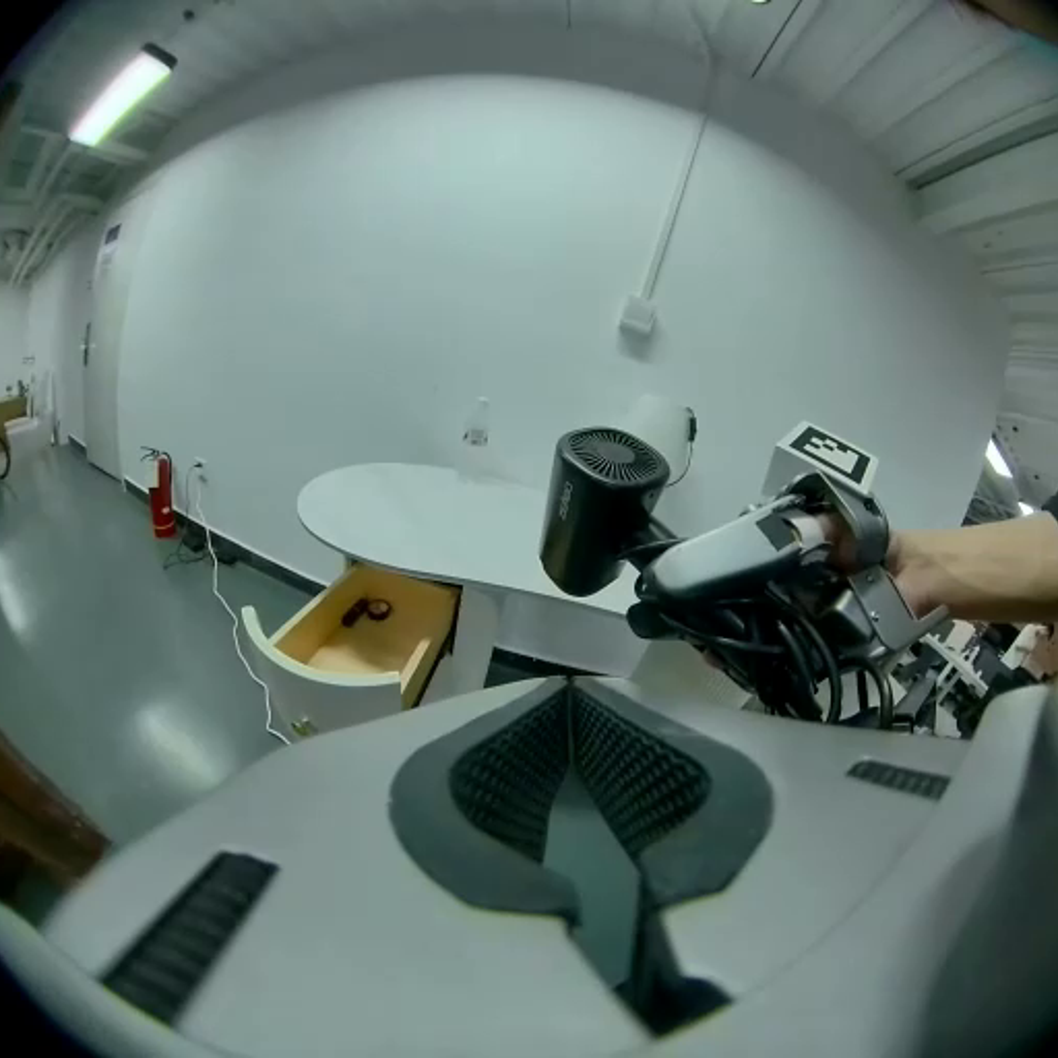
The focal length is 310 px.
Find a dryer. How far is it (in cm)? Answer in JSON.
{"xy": [598, 507], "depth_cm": 17.6}
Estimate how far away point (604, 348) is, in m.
0.807
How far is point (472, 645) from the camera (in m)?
0.656
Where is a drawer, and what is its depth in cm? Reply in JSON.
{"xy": [348, 629], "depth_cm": 52.8}
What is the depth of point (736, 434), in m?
0.874
